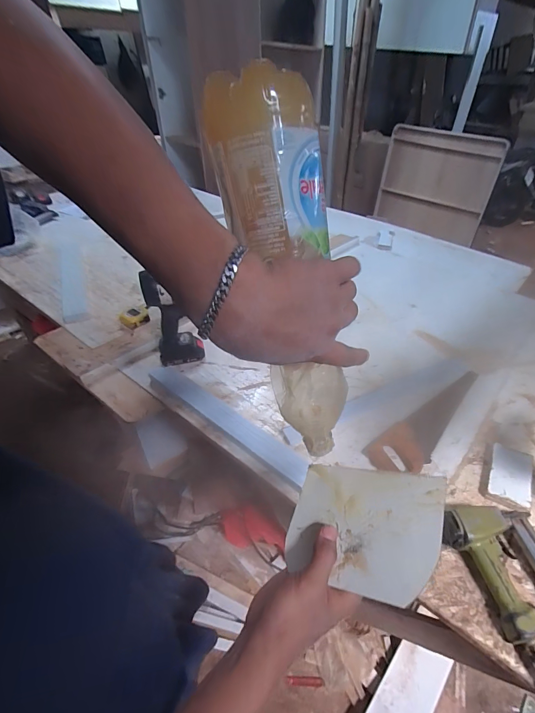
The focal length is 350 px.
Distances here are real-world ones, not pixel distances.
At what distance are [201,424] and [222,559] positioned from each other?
78.5 centimetres

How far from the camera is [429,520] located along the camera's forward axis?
290 mm

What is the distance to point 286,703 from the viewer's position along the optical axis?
96.2 centimetres

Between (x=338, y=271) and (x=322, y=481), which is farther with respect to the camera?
(x=322, y=481)

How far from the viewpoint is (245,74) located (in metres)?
0.256

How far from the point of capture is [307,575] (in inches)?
10.99

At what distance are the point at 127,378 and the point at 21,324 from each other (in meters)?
1.909

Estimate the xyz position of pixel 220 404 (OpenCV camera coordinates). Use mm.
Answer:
(-103, 120, 843)

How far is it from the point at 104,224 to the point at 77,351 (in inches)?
34.39

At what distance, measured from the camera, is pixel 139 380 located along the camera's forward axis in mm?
929

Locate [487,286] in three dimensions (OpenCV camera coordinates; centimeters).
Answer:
(91.7, -28.5, 135.1)

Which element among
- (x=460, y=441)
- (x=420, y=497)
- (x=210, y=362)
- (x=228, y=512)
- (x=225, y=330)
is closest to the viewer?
(x=225, y=330)

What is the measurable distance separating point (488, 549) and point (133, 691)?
1.744ft

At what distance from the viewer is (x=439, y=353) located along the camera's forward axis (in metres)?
1.009

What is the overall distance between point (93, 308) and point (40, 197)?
1068 mm

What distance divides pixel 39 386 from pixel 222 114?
7.273 feet

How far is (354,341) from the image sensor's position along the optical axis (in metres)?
1.040

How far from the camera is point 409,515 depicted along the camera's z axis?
30.2cm

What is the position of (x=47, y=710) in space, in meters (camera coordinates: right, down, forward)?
(-0.170, 0.281, 0.276)

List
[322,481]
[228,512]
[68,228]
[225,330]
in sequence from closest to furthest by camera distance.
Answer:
[225,330] < [322,481] < [228,512] < [68,228]

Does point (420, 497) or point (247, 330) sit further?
point (420, 497)

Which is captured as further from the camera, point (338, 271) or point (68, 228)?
point (68, 228)

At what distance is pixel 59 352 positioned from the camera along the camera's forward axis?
103.7 cm
